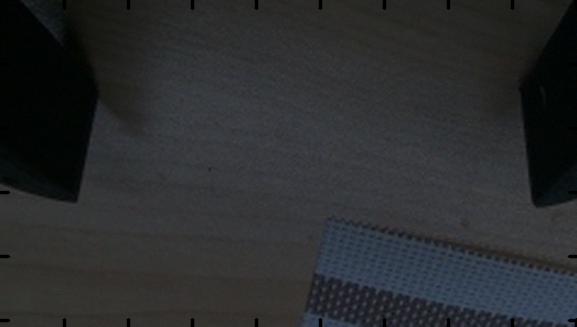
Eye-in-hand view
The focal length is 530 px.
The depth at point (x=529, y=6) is 9.1 cm.
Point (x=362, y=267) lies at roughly 11.6 cm from the camera.
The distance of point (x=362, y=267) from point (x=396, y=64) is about 4.6 cm.
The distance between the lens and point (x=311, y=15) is 9.6 cm.
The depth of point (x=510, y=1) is 9.1 cm.
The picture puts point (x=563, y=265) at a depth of 11.0 cm.
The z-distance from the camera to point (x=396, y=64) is 9.8 cm.
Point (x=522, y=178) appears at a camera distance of 10.3 cm.
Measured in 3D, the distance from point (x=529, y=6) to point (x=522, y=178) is 3.4 cm.
